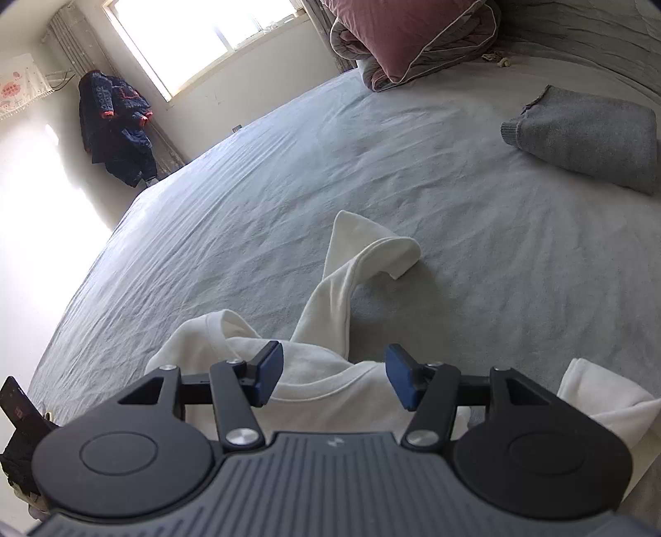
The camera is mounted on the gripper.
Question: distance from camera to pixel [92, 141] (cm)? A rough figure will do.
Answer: Approx. 172 centimeters

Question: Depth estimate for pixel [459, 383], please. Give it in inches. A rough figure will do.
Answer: Approx. 3 inches

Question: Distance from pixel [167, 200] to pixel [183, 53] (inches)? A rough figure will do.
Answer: Approx. 72 inches

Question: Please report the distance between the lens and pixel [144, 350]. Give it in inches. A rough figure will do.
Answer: Approx. 16 inches

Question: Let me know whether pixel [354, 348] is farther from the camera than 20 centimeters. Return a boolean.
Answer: True

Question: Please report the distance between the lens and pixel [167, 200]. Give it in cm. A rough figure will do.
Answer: Approx. 109 centimeters

